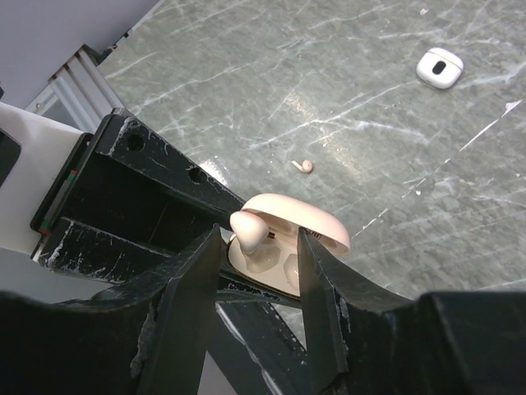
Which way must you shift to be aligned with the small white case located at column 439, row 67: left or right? Right, as far as I can tell.
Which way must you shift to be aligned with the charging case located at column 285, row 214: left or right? Right, as far as I can tell.
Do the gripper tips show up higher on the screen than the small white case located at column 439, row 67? No.
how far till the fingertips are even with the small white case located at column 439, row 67 Around 31.8 centimeters to go.
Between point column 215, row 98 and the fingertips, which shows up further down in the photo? In the photo, the fingertips appear further down.
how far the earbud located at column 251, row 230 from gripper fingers 1.0 centimeters away.
